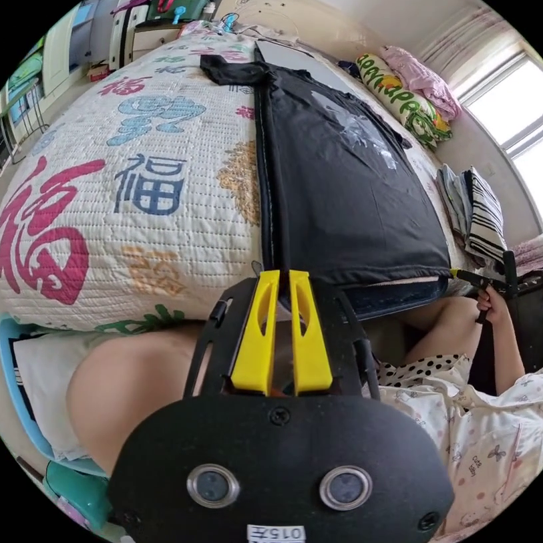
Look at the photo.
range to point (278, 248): 9.0 inches.
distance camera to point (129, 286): 7.4 inches.
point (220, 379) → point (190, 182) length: 8.9 inches.
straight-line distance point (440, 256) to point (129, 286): 26.2 inches.
